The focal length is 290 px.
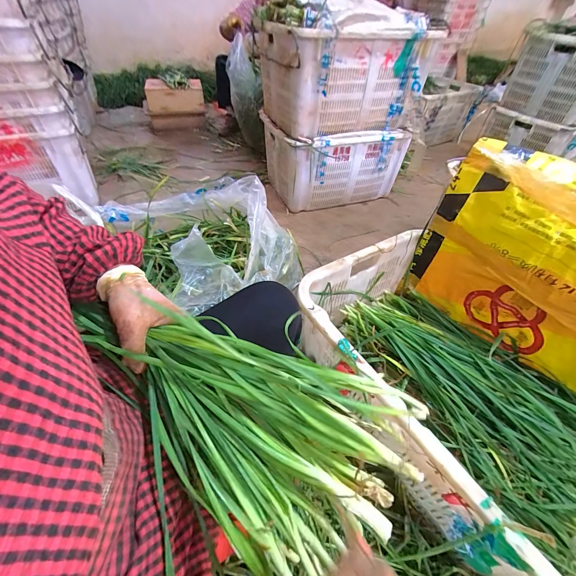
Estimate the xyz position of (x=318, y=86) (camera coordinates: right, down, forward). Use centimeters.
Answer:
(11.8, -78.0, 112.2)

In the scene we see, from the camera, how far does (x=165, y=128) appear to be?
7.684 ft

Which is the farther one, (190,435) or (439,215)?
(439,215)

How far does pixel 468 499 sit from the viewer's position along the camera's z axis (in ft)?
1.273

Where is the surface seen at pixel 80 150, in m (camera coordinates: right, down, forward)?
(-0.939, -0.621, 1.308)

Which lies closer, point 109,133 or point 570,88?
point 570,88

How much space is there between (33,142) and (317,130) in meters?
1.156

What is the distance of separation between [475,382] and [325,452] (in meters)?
0.522

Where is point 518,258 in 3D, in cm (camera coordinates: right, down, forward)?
(49.9, -6.5, 62.8)

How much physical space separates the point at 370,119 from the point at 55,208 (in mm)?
1338

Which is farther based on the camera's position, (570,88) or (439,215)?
(570,88)

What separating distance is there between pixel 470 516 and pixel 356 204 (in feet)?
4.828

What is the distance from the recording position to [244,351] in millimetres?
296

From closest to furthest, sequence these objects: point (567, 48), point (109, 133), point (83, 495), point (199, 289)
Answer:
point (83, 495) → point (199, 289) → point (567, 48) → point (109, 133)

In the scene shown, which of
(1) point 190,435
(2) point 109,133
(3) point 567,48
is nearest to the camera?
(1) point 190,435

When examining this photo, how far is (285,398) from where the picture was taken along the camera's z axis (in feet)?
0.897

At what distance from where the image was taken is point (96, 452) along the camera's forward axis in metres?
0.195

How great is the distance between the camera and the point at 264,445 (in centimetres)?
27.1

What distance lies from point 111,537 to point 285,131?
1.383m

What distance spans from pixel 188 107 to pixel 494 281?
2.353 m

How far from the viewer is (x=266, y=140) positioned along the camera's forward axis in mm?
1517

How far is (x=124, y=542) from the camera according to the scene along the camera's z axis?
0.251m

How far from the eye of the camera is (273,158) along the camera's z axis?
1.508 meters
